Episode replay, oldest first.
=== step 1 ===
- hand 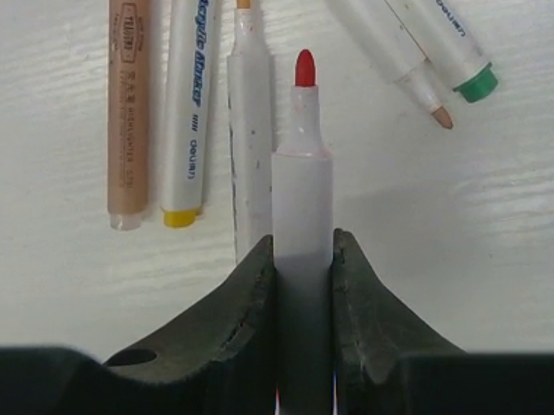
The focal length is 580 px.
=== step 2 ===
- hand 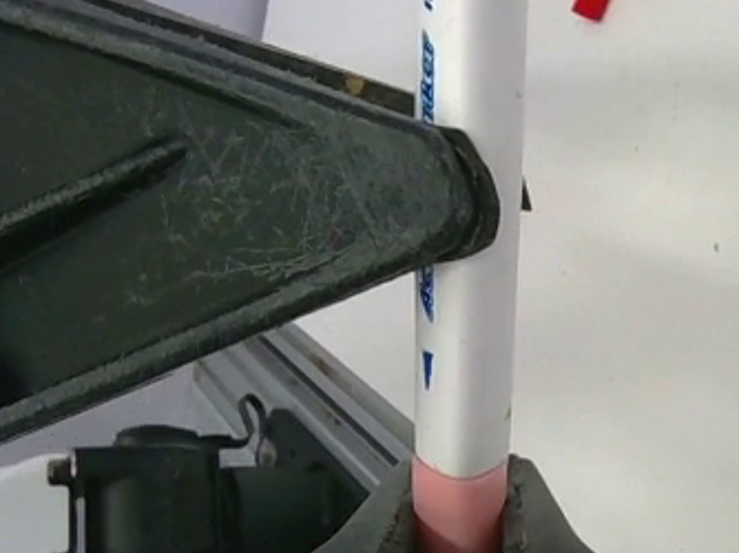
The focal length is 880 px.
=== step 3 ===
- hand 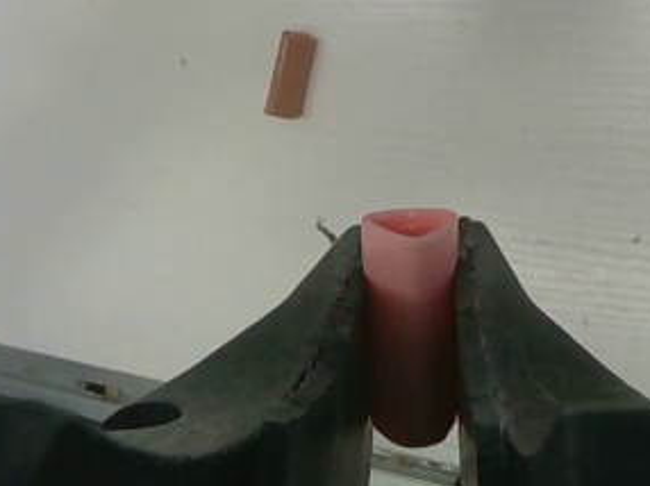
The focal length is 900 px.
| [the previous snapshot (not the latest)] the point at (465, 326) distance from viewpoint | 10.3 centimetres |
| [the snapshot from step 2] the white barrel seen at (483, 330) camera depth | 10.3 centimetres |
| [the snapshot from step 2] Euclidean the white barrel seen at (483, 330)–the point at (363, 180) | 2.2 centimetres |
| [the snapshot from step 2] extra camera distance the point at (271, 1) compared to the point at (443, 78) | 62.2 centimetres |
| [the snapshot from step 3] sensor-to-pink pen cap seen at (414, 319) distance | 12.1 centimetres |
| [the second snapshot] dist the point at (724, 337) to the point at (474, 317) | 21.1 centimetres |
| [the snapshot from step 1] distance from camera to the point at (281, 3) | 16.4 centimetres |
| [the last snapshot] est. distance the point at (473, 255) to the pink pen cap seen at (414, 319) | 1.2 centimetres |
